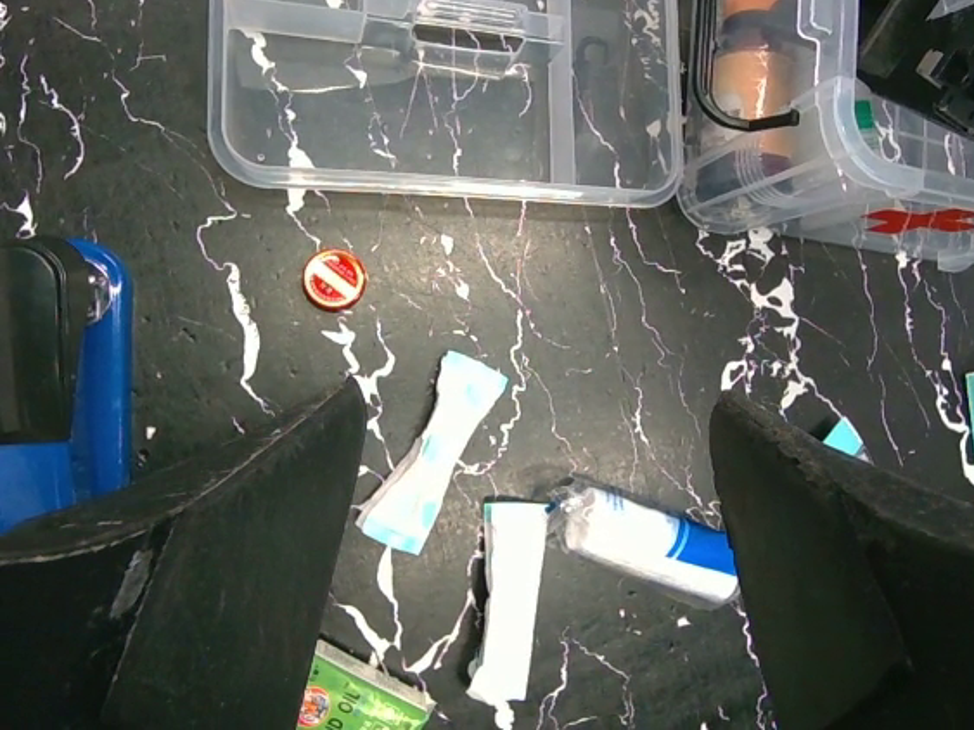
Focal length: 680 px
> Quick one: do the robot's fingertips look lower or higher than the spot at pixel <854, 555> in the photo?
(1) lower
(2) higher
2
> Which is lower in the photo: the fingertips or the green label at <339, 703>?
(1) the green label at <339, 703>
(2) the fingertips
1
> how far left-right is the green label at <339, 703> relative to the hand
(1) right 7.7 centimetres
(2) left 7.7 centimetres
2
